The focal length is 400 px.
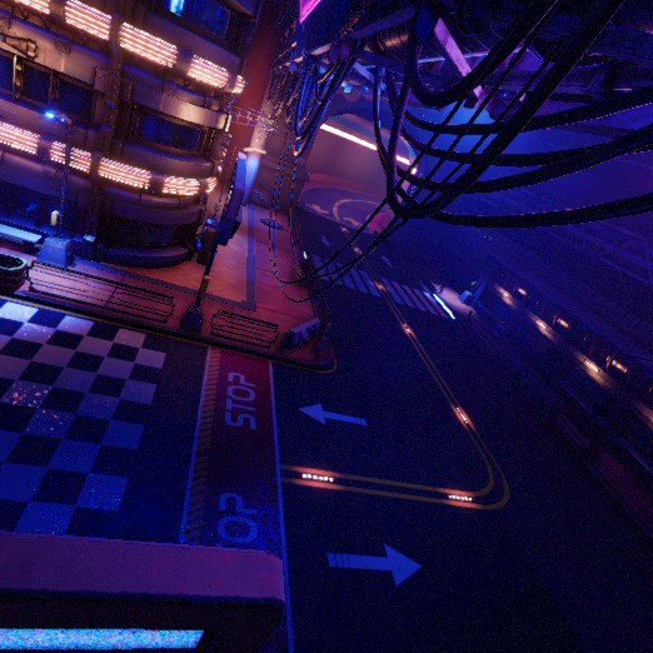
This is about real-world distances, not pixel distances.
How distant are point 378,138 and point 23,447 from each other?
1105 cm

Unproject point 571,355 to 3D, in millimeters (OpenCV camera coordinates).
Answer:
(16137, 1896, 26581)

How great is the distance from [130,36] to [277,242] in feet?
57.6

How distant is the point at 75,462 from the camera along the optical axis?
10.2 metres

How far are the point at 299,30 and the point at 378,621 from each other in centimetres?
1726

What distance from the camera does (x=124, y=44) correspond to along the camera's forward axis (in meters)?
13.6

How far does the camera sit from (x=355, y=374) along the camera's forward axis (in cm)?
1908

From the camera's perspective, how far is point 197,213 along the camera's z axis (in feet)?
65.9

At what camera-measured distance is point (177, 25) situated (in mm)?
14262

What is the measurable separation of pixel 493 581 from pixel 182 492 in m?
9.53

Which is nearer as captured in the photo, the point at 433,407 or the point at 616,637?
the point at 616,637

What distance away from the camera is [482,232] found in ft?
124

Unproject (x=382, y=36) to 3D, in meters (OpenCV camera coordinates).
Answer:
(1.04, -5.43, 7.32)

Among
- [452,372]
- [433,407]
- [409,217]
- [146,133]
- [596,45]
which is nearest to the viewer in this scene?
[596,45]

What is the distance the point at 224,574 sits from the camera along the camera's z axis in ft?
6.94

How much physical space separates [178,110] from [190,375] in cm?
1068

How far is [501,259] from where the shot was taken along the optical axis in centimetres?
2898

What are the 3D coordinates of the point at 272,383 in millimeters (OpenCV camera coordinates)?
(-2160, 2237, 15983)

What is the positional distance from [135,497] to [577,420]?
2226 cm

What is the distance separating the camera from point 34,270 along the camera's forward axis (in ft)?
51.2

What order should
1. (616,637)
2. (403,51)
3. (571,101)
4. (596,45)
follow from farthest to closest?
(616,637), (403,51), (571,101), (596,45)

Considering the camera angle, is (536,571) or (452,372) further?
(452,372)
